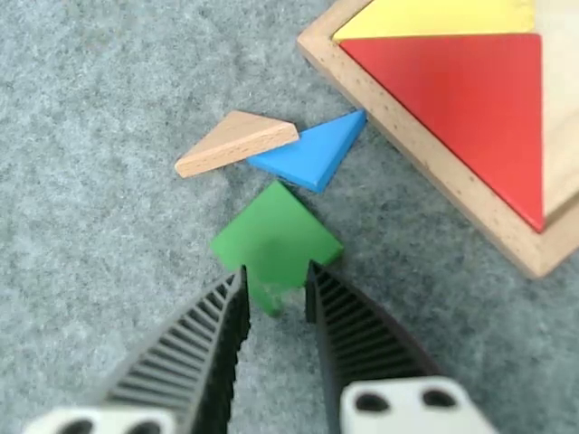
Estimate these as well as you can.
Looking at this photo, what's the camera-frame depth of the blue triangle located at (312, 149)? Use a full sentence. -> The estimated depth of the blue triangle located at (312, 149) from the camera is 5.4 in.
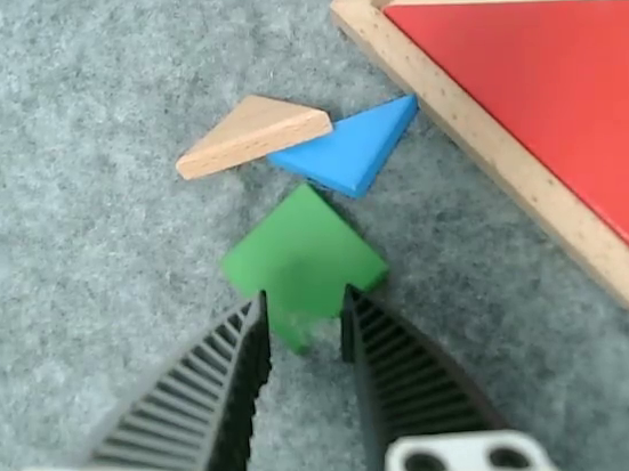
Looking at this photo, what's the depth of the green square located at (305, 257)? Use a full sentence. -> The estimated depth of the green square located at (305, 257) from the camera is 5.3 in.
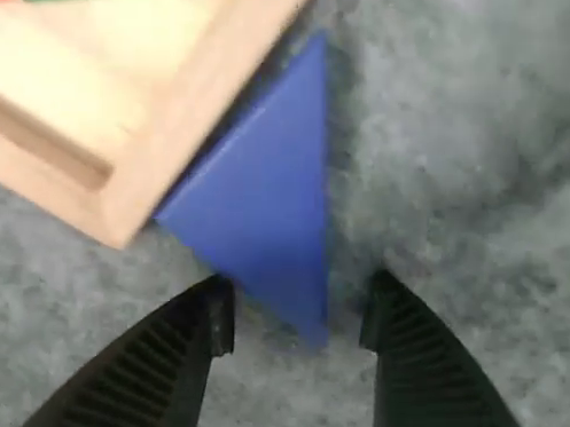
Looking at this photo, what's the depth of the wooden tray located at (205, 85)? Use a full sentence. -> The estimated depth of the wooden tray located at (205, 85) from the camera is 3.6 in.
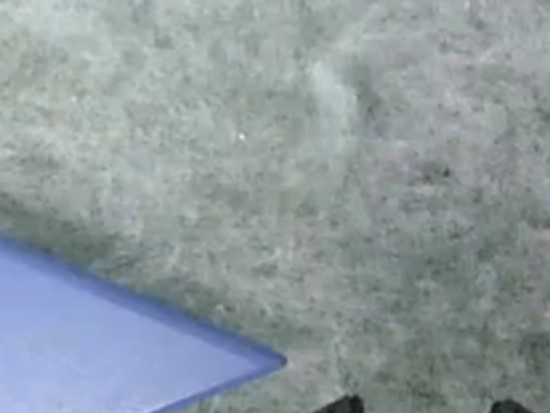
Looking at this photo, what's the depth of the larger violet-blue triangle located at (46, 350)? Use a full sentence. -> The estimated depth of the larger violet-blue triangle located at (46, 350) from the camera is 5.7 in.
